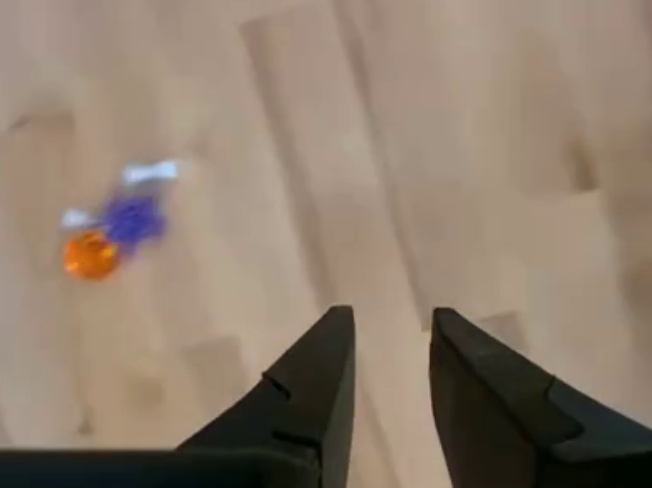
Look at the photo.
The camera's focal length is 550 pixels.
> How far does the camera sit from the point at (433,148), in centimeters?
23.6 cm.
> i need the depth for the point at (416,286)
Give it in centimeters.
24.6 cm.
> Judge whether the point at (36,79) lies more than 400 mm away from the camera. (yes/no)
No.
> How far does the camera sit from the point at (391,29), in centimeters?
23.2 cm.
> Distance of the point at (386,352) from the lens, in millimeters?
252 mm.
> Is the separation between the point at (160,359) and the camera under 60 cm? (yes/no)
Yes.
